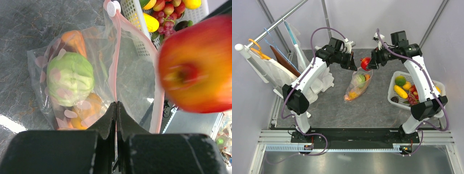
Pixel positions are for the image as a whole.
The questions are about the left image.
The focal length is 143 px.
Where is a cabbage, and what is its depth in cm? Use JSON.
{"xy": [69, 77], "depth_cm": 22.5}
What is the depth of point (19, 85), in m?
0.304
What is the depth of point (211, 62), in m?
0.087
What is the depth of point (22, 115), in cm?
31.0
